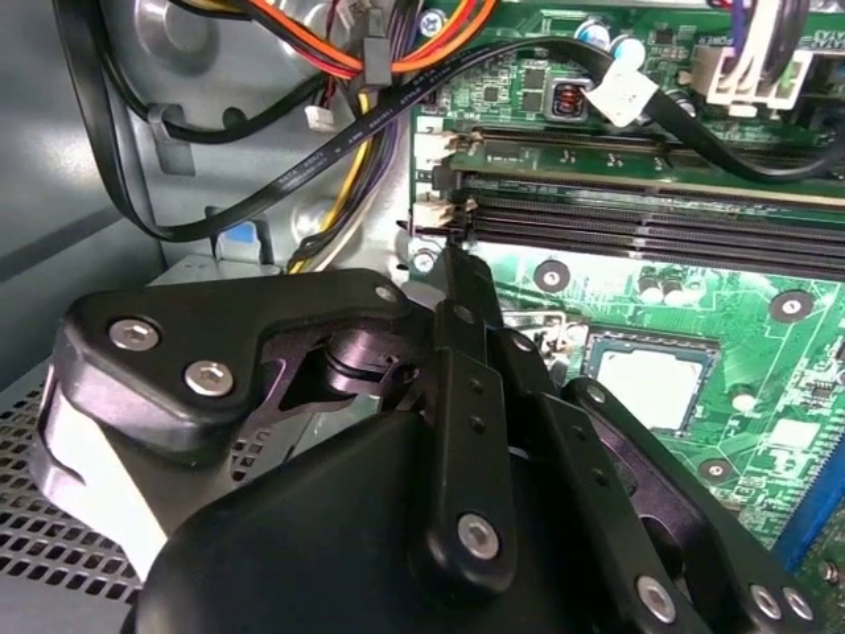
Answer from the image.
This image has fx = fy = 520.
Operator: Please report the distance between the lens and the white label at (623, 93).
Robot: 0.131 metres
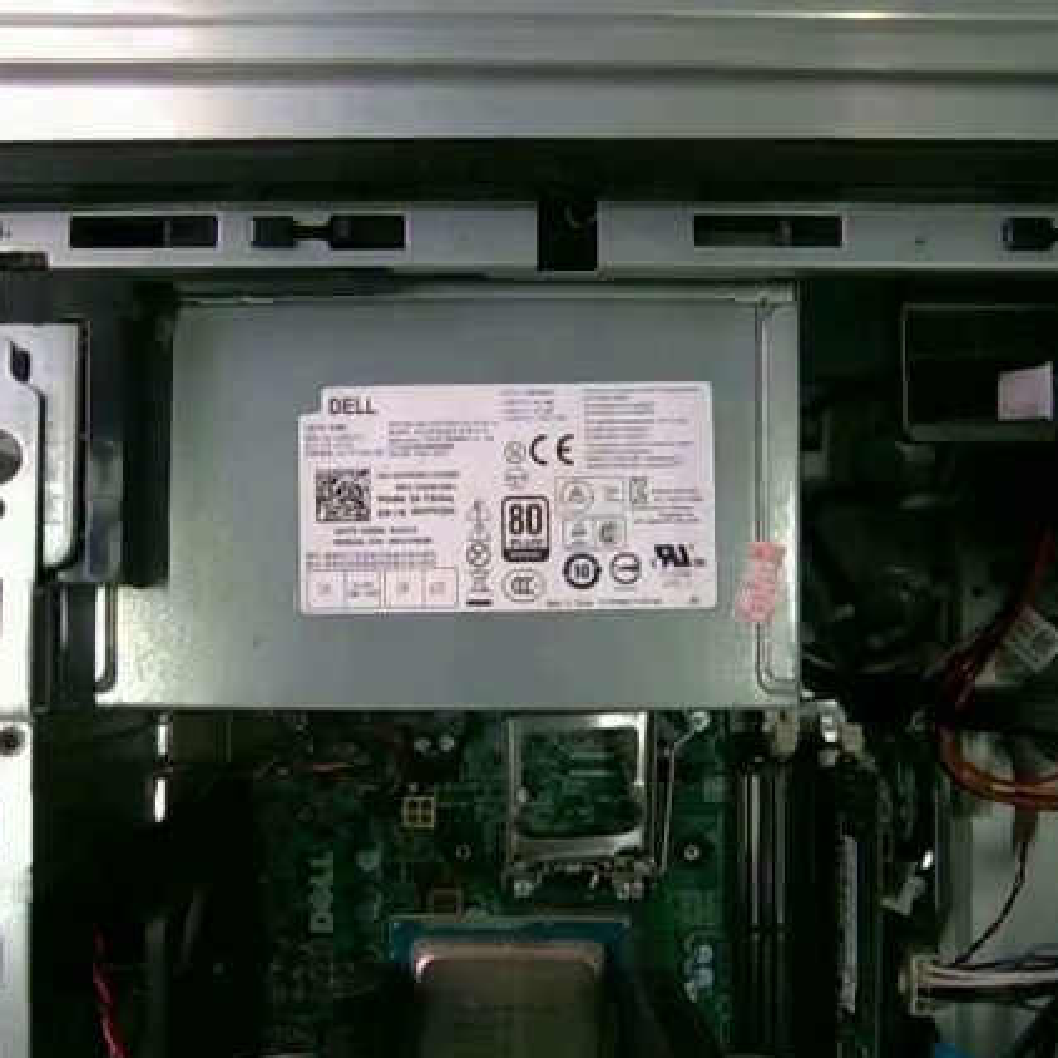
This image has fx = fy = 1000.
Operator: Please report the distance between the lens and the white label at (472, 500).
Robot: 0.186 metres
